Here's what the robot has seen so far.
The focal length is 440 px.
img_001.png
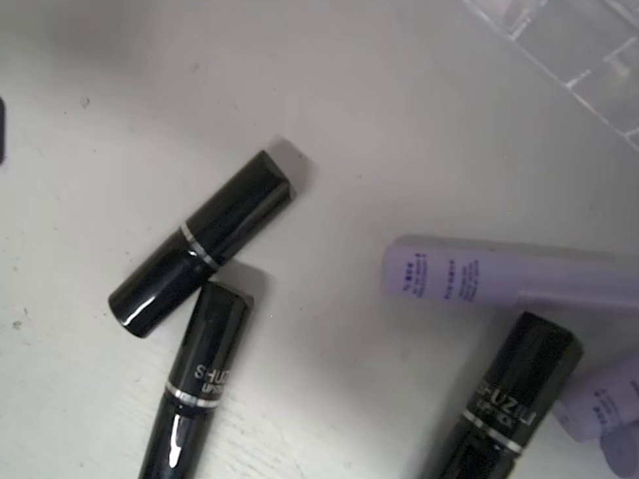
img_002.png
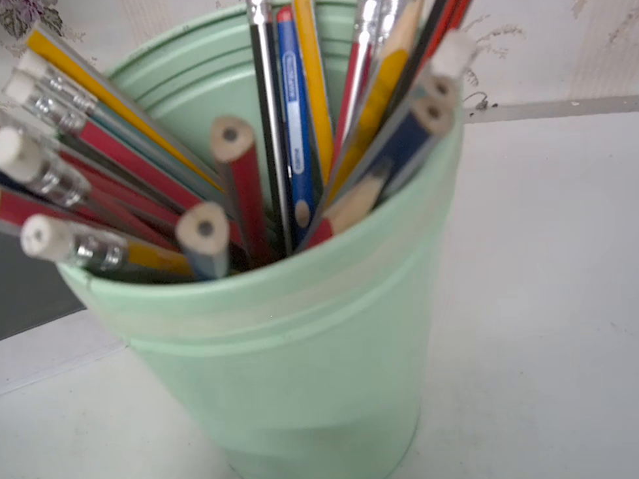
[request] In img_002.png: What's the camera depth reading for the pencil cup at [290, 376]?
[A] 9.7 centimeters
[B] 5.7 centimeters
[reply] [A]
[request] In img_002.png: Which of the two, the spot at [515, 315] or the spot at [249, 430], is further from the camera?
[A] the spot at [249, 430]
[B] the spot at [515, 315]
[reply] [B]
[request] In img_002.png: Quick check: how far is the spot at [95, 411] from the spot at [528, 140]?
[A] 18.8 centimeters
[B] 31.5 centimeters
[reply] [B]
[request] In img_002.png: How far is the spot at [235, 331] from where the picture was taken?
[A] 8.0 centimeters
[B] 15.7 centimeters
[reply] [A]
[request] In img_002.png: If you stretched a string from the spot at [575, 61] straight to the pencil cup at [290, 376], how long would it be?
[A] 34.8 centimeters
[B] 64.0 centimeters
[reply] [A]
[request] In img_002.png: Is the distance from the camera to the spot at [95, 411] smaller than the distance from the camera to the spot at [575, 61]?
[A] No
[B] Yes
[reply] [B]
